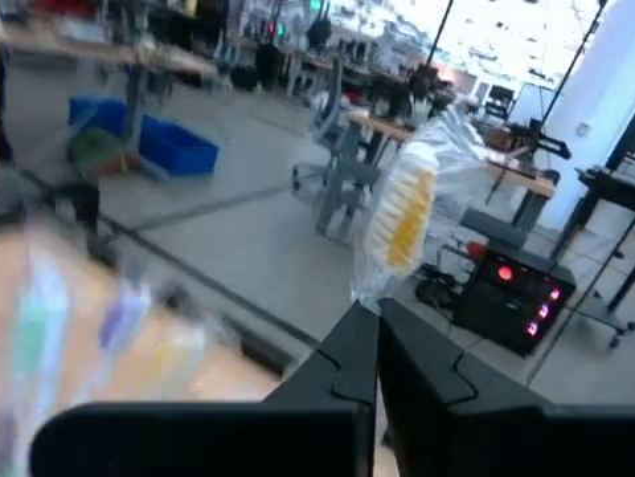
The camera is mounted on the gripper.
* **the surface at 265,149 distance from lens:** 422cm
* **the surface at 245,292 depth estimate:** 200cm
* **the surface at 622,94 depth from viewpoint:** 361cm
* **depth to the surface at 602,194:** 257cm
